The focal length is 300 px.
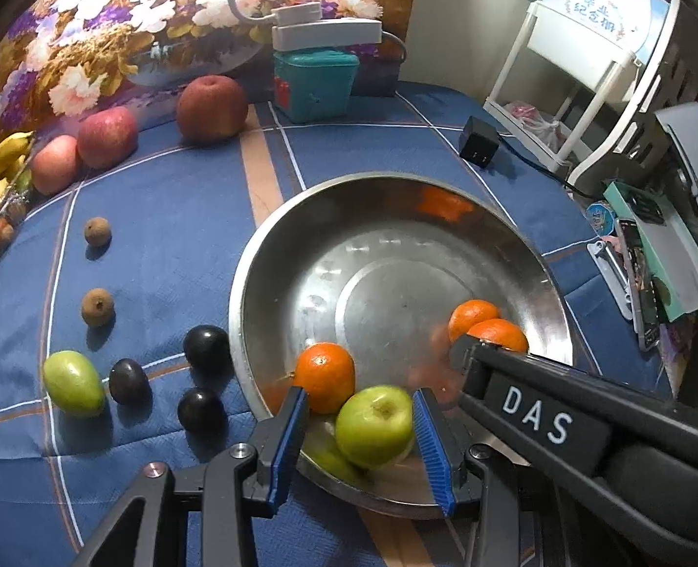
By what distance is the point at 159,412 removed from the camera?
13.8 centimetres

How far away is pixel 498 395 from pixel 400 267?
0.165 meters

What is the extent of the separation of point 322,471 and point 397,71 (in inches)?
18.70

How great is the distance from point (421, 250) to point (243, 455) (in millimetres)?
198

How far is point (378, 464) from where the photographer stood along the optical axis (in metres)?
0.116

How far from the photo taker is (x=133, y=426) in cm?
13.0

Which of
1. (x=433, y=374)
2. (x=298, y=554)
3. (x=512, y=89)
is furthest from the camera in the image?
(x=512, y=89)

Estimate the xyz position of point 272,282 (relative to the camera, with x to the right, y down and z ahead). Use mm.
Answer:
(-46, -1, 177)

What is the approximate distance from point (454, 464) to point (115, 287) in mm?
233

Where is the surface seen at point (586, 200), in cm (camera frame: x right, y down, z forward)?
(38.5, -14.9, 36.5)

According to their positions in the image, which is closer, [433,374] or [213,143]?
[433,374]

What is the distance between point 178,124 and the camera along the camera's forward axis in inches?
9.42

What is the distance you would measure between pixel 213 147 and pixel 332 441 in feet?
0.939

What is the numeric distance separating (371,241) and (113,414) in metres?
0.218

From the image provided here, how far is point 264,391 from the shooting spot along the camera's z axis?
0.436ft

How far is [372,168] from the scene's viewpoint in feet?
0.904

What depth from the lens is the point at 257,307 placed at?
0.162 meters

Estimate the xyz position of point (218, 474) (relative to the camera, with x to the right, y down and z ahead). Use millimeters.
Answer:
(-34, 47, 59)

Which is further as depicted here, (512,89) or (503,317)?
(512,89)

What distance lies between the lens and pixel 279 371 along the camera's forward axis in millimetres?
156

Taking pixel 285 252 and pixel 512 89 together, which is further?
pixel 512 89

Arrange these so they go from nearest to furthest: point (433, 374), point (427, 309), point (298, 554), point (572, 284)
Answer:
point (298, 554)
point (433, 374)
point (427, 309)
point (572, 284)

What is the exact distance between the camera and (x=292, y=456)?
7.9 cm
